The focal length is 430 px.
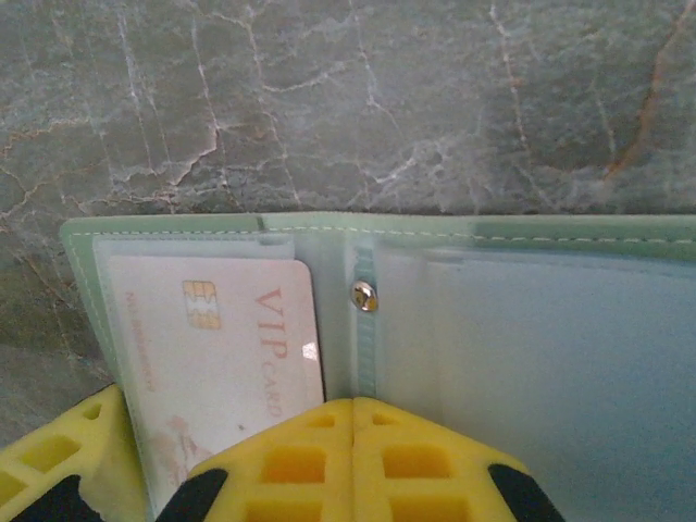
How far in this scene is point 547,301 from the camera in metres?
0.073

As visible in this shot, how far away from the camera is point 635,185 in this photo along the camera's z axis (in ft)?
0.209

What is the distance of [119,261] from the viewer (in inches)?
4.32

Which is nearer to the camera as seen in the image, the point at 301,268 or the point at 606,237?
the point at 606,237

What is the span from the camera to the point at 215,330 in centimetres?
10.3

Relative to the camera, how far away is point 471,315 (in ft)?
0.260

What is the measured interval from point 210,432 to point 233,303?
0.040 metres

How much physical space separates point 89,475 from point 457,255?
96mm

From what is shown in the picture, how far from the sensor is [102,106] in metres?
0.105

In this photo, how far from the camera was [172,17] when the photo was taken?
0.090 metres

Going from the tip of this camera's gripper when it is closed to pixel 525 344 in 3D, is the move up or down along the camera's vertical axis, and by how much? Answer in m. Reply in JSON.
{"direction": "up", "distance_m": 0.020}

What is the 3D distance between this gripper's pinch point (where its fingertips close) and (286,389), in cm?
1.8

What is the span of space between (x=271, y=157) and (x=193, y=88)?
0.080 ft

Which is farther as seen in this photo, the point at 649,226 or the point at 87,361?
the point at 87,361

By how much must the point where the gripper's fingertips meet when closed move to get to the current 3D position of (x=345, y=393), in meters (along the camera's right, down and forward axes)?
(-0.002, -0.004, 0.003)

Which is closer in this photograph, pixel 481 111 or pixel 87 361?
pixel 481 111

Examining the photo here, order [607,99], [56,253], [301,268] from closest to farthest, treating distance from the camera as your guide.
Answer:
[607,99]
[301,268]
[56,253]

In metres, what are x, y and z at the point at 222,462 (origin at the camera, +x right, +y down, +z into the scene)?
(-0.020, 0.032, 0.066)

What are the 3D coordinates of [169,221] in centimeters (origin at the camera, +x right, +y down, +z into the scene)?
(-4.5, -0.9, 10.4)

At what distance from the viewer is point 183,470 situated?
121mm

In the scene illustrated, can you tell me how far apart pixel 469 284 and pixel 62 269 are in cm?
12.2

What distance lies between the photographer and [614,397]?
0.073 metres

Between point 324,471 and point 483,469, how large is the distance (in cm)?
2.6

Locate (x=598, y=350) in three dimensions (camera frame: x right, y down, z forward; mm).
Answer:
(42, 16, 72)

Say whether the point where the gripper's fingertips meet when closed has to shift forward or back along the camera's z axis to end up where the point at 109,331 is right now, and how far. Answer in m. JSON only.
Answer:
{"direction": "forward", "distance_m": 0.025}

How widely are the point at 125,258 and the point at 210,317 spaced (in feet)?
0.094

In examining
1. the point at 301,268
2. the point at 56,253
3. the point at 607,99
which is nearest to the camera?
the point at 607,99
